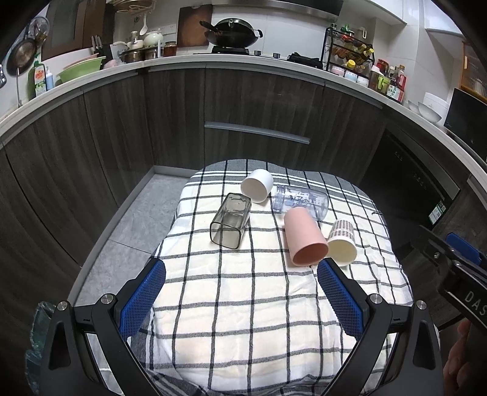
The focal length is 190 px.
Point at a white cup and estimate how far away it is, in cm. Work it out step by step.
Position in the image: (258, 185)
Endpoints: (247, 176), (269, 193)
Apparent span = sqrt((269 - 247)^2 + (193 - 176)^2) = 28 px
Actual span: about 6.3 cm
Depth = focal length * actual span / apparent span = 190 * 6.3 / 28 = 42.8 cm
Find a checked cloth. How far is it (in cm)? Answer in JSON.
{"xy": [237, 304], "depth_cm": 27.5}
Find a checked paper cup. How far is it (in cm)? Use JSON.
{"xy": [342, 240], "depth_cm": 30.8}
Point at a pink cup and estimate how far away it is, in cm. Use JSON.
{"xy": [304, 238], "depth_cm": 31.1}
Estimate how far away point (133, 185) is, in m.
1.009
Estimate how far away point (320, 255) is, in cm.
32.8
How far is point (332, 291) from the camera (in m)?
0.086
